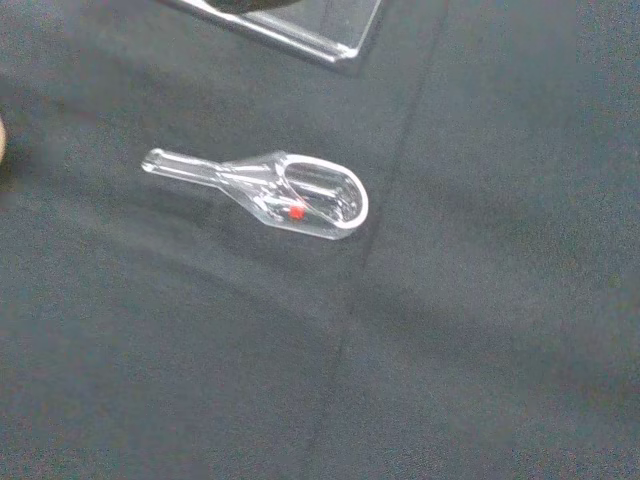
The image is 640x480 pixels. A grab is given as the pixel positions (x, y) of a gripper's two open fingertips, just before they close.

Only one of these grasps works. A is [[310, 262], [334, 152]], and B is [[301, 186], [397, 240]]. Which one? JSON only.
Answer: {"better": "A", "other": "finger_hits_object"}

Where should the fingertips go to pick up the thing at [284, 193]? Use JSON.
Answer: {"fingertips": [[256, 244], [287, 144]]}

